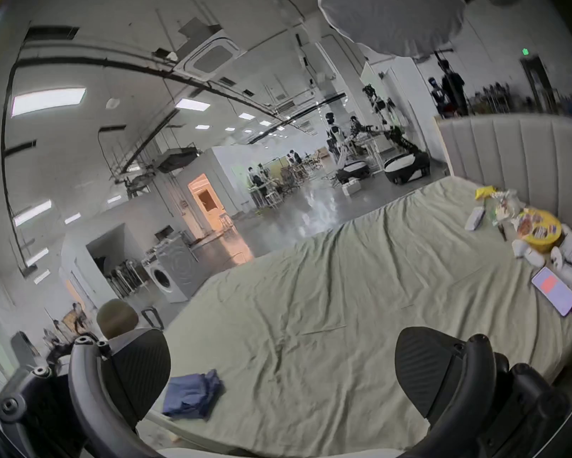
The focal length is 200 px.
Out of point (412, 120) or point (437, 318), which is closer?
point (437, 318)

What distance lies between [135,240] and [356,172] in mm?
7472

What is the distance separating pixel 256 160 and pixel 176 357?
7.616 meters

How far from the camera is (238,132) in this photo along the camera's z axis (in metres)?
7.515

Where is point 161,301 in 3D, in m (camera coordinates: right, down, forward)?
(-2.483, 1.439, 3.357)

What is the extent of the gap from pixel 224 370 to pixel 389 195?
2.710 m

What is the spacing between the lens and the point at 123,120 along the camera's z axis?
14.901 ft

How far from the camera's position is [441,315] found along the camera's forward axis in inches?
14.91

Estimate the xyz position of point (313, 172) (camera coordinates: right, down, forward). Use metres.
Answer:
(0.969, -1.995, 6.865)

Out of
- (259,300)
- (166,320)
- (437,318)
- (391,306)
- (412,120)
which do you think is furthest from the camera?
(412,120)

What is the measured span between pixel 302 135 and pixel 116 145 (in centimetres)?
716.6

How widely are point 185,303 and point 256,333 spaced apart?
2.439 metres

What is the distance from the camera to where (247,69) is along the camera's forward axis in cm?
587.5

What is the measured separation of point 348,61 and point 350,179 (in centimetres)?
397.0

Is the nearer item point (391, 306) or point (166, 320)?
point (391, 306)

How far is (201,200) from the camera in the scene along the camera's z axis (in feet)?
25.658

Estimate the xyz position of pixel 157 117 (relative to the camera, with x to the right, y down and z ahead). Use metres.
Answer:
(-4.563, -4.006, 5.503)

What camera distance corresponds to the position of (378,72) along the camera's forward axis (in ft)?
10.214

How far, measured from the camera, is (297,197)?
18.793 ft

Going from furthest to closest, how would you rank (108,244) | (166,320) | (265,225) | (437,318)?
(108,244)
(265,225)
(166,320)
(437,318)

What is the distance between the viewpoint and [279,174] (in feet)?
22.971

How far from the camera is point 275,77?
21.890 ft

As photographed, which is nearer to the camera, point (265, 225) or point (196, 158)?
point (265, 225)
